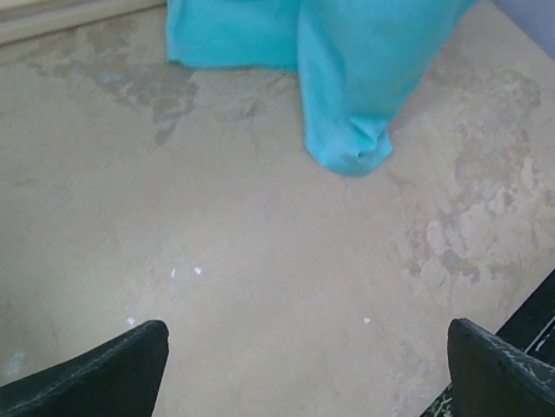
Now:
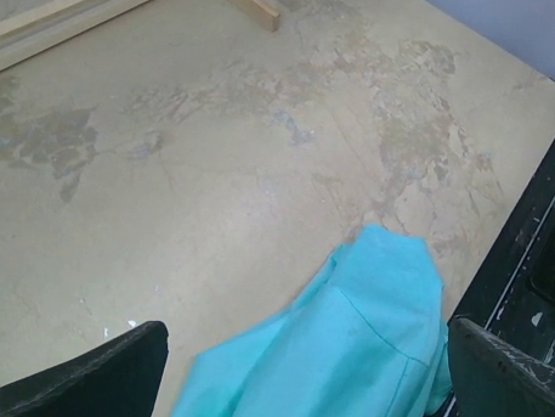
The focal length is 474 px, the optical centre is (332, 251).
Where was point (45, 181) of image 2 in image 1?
[144, 122]
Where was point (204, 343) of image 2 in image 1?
[260, 305]
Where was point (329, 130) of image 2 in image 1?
[411, 135]
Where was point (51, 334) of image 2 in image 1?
[124, 263]
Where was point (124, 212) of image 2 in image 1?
[210, 167]
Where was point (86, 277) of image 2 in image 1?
[165, 219]
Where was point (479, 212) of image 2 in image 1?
[537, 245]
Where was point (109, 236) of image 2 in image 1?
[192, 186]
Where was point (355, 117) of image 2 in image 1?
[437, 128]
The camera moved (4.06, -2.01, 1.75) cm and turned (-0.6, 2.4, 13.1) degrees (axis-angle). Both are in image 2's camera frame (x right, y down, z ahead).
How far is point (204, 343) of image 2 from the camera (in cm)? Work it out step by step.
Same point in image 1: (260, 305)
Lens distortion: small
Corrected for the turn = (260, 305) rotated by (0.6, -2.4, -13.1) degrees = (254, 318)
Disparity in x = 254 - 204 = 50 px
Pixels from centre = 254 - 332 = -78 px
Depth = (focal length * move right - pixels from centre * move ahead) / disparity = (474 * 4.06 - (-78) * 1.75) / 50 = (1924.44 - (-136.5)) / 50 = 2060.94 / 50 = 41.2 cm
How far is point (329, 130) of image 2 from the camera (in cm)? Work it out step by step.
Same point in image 1: (411, 135)
Lens distortion: small
Corrected for the turn = (411, 135) rotated by (0.6, -2.4, -13.1) degrees = (362, 118)
Disparity in x = 362 - 329 = 33 px
Pixels from centre = 362 - 332 = 30 px
Depth = (focal length * move right - pixels from centre * move ahead) / disparity = (474 * 4.06 - 30 * 1.75) / 33 = (1924.44 - 52.5) / 33 = 1871.94 / 33 = 56.7 cm
